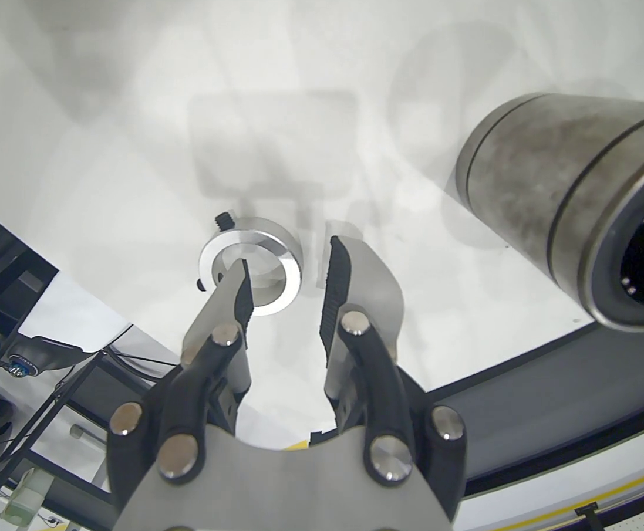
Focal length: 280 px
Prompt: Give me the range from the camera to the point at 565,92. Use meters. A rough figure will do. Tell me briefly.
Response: About 0.10 meters.

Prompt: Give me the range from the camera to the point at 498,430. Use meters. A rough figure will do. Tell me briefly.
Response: About 0.58 meters.

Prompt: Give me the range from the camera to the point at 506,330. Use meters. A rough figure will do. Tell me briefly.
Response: About 0.17 meters.

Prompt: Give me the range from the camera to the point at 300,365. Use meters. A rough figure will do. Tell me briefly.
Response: About 0.18 meters.

